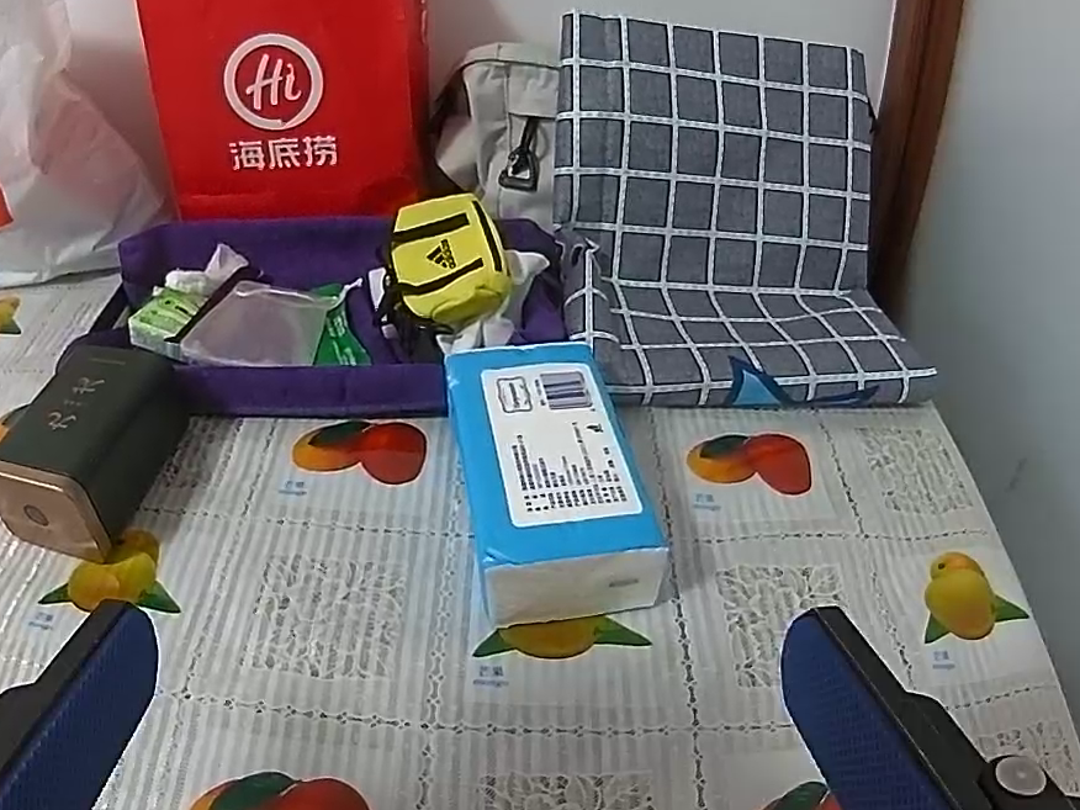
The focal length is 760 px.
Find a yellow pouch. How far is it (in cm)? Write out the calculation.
Pixel: (444, 247)
Edge pixels: (386, 263), (507, 263)
Size in the image = 507 - 386 = 121 px
Physical size ~ 8.6 cm
Distance from the camera = focal length * physical size / size in the image = 760 * 8.6 / 121 = 54.0 cm
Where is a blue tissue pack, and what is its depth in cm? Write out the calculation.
Pixel: (561, 509)
Edge pixels: (467, 495), (635, 463)
Size in the image = sqrt((635 - 467)**2 + (495 - 463)**2) = 171 px
Physical size ~ 8.7 cm
Distance from the camera = focal length * physical size / size in the image = 760 * 8.7 / 171 = 38.7 cm
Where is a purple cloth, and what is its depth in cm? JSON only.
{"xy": [294, 253], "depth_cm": 63.3}
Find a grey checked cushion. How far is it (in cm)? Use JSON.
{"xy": [711, 158], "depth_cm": 55.3}
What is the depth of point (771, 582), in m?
0.39
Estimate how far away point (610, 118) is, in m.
0.54
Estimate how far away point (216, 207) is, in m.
0.65
